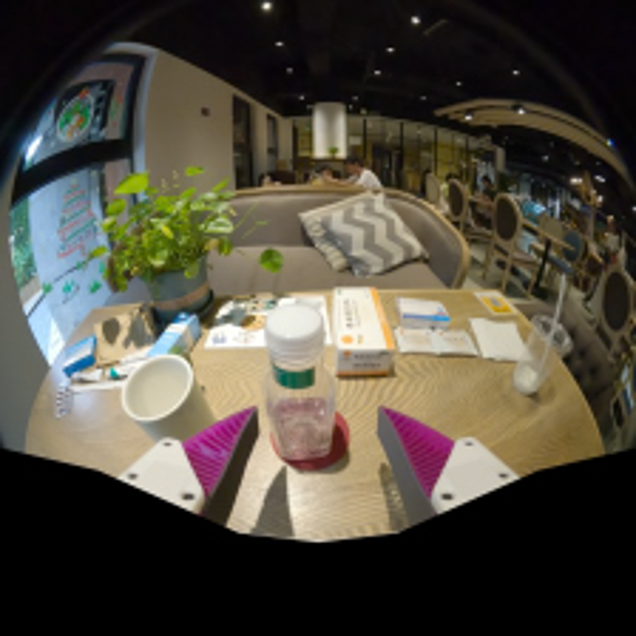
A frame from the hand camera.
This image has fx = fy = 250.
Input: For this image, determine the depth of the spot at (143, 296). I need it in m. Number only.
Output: 0.867
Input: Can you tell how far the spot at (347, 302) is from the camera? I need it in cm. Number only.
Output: 39.2
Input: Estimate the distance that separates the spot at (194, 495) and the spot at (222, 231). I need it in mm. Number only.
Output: 354
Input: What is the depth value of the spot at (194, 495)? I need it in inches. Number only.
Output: 2.4
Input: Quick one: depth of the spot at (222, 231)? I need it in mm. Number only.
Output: 341
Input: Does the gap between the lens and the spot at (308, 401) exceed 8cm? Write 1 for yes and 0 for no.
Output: 1
